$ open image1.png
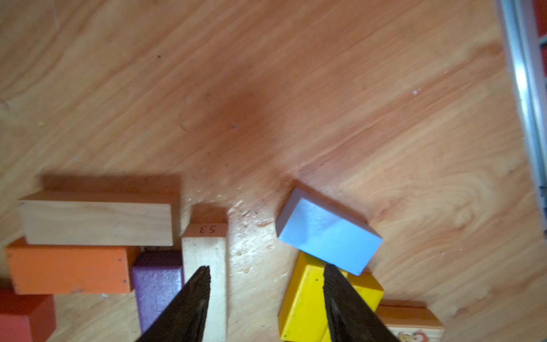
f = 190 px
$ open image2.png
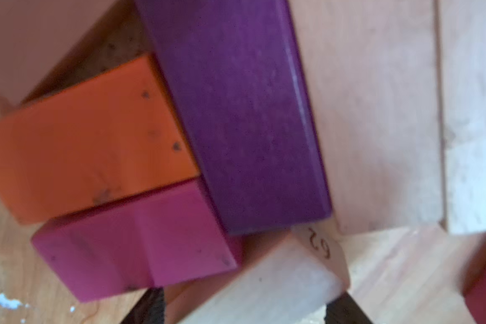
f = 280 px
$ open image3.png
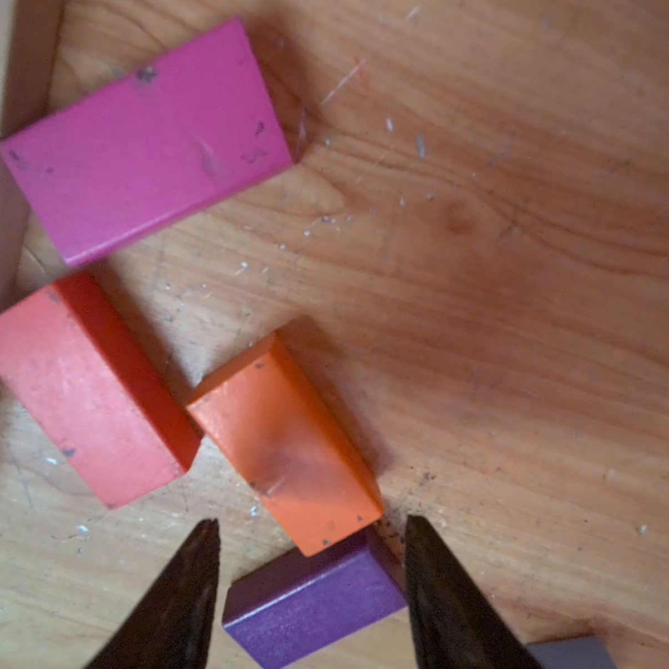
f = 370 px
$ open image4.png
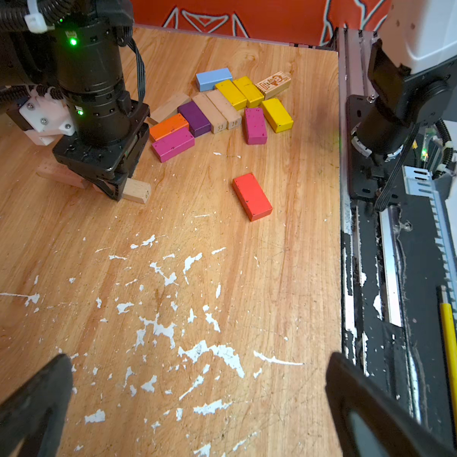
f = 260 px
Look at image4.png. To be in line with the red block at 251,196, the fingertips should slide 7.0 cm to the right.
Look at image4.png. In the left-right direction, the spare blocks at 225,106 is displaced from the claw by 4.4 cm to the right.
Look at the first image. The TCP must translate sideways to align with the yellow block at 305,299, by 2.3 cm to the right.
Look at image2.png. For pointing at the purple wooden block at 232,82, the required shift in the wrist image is up.
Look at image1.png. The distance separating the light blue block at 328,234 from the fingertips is 4.2 cm.
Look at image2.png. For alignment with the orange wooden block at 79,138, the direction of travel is left.
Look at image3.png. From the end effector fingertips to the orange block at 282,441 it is 2.6 cm.
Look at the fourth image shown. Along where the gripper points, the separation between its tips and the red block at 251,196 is 25.7 cm.
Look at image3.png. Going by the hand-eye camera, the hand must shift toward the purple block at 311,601 down.
